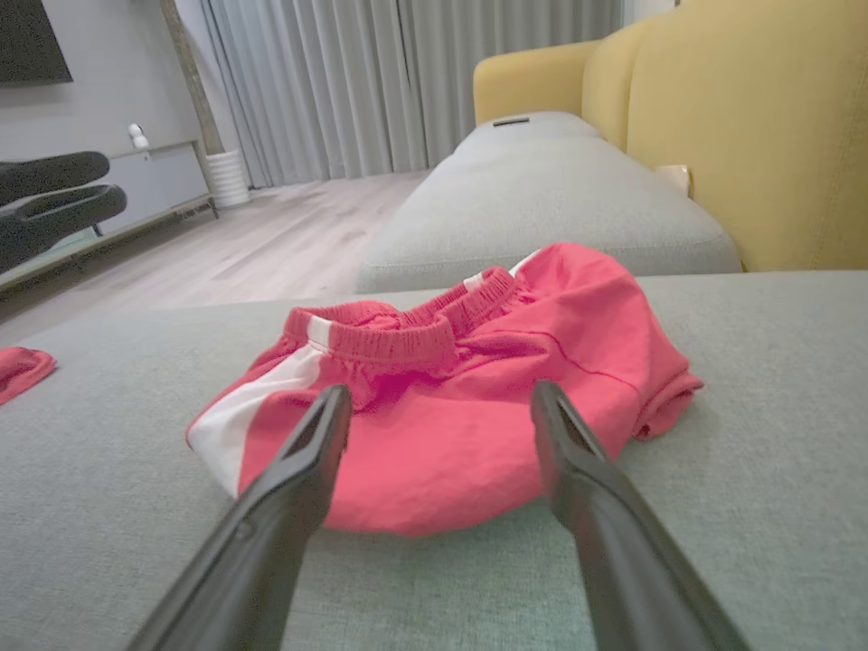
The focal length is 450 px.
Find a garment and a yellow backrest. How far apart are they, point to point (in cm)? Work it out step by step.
Garment: pixel (478, 426), depth ~ 18.9 cm
Yellow backrest: pixel (831, 126), depth ~ 45.5 cm
Gap across the image ~ 49.3 cm
Depth gap = 45.5 - 18.9 = 26.6 cm
Straight-line distance = sqrt(gap across the image**2 + depth gap**2) = sqrt(49.3**2 + 26.6**2) = 56.0 cm
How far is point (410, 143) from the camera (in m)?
3.660
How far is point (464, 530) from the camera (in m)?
0.190
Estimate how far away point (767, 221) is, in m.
0.566
